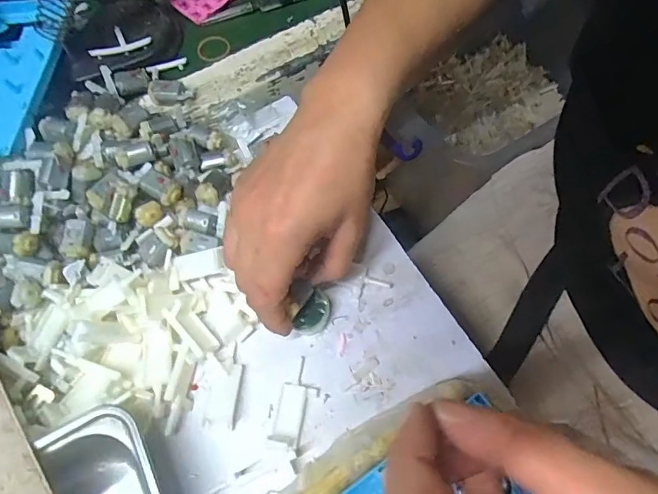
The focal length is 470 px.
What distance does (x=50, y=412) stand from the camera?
0.29 meters

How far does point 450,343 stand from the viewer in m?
0.32

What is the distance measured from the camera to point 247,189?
273mm

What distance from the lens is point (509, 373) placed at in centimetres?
36.0

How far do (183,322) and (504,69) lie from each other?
945 millimetres

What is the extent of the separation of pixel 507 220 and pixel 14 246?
382mm

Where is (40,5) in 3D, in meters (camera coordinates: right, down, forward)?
(-0.266, -0.223, 0.435)

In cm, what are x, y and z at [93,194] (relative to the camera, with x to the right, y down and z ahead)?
(-17.2, -3.8, 34.4)

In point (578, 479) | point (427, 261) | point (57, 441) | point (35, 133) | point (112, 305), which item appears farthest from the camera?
point (427, 261)

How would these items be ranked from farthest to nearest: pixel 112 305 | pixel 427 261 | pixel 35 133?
pixel 427 261 → pixel 35 133 → pixel 112 305

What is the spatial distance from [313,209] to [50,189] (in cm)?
21.5

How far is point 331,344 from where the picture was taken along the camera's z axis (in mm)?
324

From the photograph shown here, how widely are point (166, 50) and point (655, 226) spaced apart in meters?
0.41

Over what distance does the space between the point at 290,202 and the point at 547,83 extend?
966 millimetres

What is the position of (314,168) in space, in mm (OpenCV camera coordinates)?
(-8, -43, 259)

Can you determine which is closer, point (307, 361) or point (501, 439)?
point (501, 439)

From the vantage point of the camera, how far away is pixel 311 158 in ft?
0.85

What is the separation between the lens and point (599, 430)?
1.068ft

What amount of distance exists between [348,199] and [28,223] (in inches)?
9.09

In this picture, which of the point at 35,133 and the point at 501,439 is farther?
the point at 35,133

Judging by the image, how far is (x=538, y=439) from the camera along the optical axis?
0.15m

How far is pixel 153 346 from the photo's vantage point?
1.009 feet
